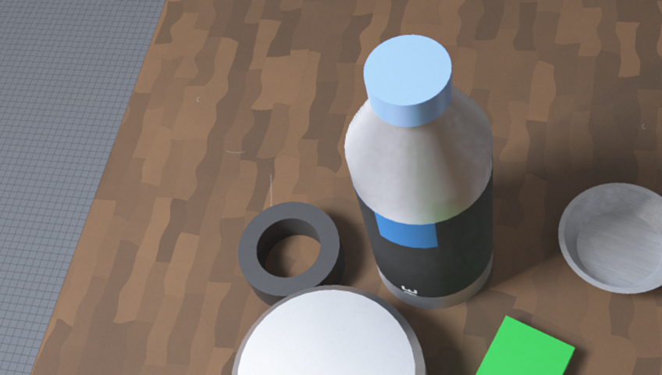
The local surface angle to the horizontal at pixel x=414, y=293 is 89 degrees.
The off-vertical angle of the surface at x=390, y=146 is 28 degrees.
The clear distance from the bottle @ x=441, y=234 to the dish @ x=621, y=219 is 3.0 centimetres.
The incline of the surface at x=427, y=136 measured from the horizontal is 62 degrees.
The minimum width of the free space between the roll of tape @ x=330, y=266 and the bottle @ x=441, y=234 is 1.6 centimetres.
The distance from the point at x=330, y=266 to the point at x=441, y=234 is 8.2 centimetres.
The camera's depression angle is 59 degrees.
